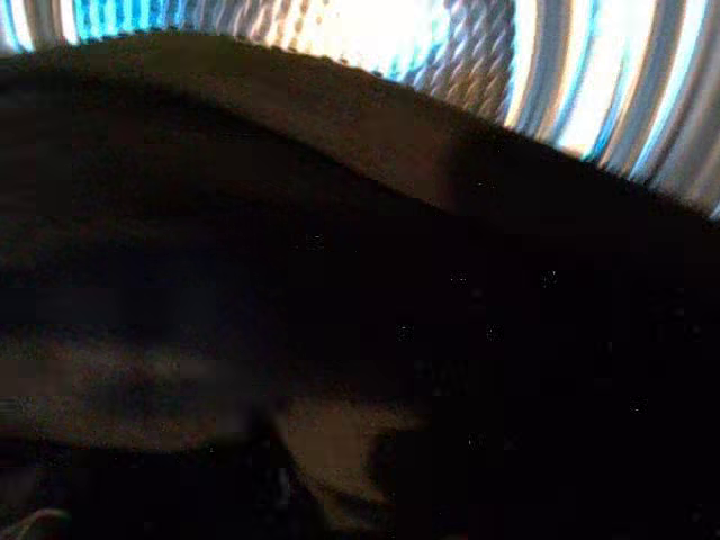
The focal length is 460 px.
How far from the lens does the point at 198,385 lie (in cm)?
8.8

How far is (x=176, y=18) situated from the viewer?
345mm

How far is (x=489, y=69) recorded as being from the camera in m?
0.340

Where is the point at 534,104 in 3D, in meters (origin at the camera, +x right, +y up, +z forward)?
(0.132, 0.122, 0.343)

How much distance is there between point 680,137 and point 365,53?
230mm

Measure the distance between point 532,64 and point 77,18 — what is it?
0.353 meters

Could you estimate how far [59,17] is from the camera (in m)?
0.358

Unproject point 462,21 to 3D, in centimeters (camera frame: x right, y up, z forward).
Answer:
(7.5, 17.7, 33.1)

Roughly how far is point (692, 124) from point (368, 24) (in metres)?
0.236

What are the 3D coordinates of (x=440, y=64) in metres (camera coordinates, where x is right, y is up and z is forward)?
(0.060, 0.151, 0.342)

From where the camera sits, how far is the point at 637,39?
31.1 cm

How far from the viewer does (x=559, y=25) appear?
0.323 metres

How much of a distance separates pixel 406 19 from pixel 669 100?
19.3cm

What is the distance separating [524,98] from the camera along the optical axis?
344mm

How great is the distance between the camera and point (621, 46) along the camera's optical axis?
31.5 cm

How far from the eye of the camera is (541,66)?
1.099 ft

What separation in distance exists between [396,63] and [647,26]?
170 mm
